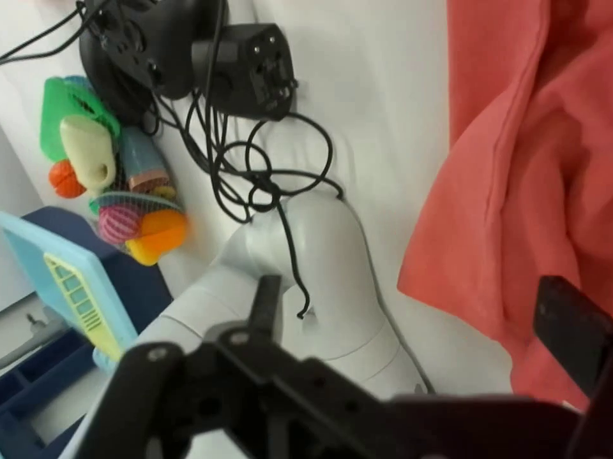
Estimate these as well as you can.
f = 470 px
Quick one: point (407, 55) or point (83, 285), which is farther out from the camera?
point (83, 285)
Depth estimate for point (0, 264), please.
about 1.03 meters
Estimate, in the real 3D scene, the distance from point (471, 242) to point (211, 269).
about 0.19 meters
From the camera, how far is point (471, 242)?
about 0.25 meters
